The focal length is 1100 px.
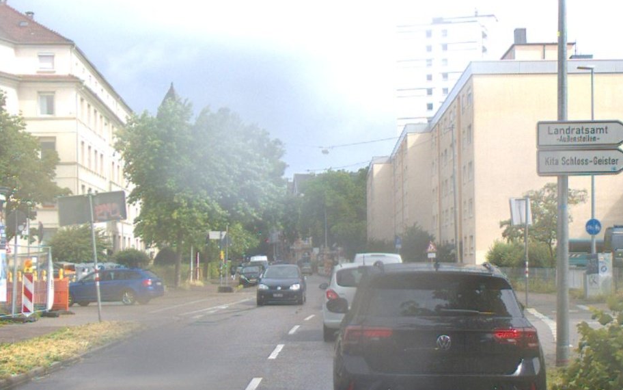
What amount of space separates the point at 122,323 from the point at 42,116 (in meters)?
53.0

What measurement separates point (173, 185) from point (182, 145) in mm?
2243

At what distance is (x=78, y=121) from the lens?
3089 inches

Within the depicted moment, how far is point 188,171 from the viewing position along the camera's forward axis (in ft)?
211

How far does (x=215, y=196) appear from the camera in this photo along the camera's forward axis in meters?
65.4

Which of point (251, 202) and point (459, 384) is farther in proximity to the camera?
point (251, 202)

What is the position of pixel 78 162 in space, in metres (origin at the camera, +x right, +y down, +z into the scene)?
(-16.32, -2.15, 78.59)

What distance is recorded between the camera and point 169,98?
6755cm

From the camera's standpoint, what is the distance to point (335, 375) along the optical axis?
8672 millimetres

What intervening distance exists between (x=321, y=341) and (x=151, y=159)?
2210 inches

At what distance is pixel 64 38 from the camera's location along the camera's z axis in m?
78.9

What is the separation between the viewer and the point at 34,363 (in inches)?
678

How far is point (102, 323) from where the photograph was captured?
2710 centimetres

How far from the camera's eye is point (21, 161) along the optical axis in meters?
50.0

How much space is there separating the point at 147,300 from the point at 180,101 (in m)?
21.6

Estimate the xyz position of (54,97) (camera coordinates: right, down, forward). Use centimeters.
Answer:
(-1776, -640, 7804)

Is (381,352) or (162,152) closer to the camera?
(381,352)

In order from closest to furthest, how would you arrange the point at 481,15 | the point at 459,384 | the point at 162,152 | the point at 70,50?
the point at 459,384, the point at 481,15, the point at 162,152, the point at 70,50

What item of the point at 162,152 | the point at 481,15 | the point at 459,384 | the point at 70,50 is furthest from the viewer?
the point at 70,50

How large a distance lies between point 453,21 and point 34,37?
67.6 m

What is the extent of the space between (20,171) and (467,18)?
3749 cm

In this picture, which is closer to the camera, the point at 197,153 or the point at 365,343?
the point at 365,343

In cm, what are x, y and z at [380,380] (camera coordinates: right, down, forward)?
(55, 139, 864)
